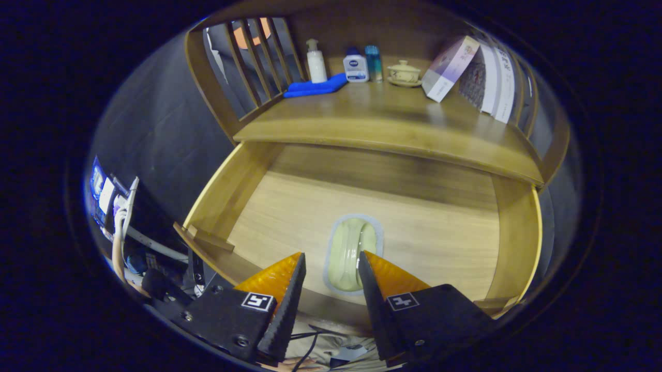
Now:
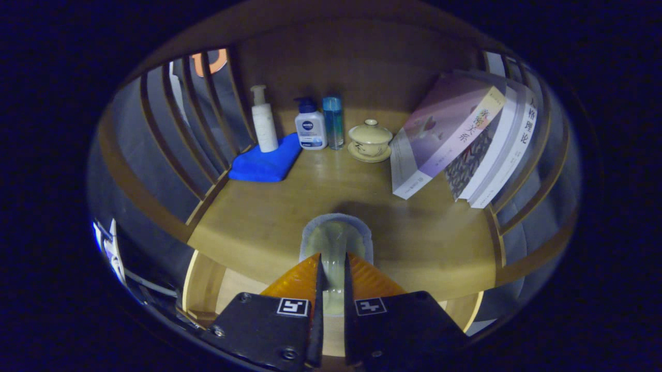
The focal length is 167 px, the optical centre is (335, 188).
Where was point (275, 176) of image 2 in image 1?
[327, 90]
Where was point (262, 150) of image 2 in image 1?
[314, 81]
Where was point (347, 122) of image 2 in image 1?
[384, 63]
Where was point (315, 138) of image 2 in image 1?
[359, 72]
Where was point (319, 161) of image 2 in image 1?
[364, 86]
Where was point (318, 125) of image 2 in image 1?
[362, 63]
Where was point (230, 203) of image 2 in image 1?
[286, 107]
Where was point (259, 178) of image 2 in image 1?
[314, 93]
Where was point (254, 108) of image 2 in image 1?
[309, 53]
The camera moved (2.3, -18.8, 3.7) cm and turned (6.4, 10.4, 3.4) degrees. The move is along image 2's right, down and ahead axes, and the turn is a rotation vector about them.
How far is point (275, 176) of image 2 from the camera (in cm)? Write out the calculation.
Match in image 1: (327, 90)
Lens distortion: too large to triangulate
Depth by eye ~ 29.1 cm
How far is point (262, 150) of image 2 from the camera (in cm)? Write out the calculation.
Match in image 1: (314, 81)
Lens distortion: too large to triangulate
Depth by eye ~ 34.4 cm
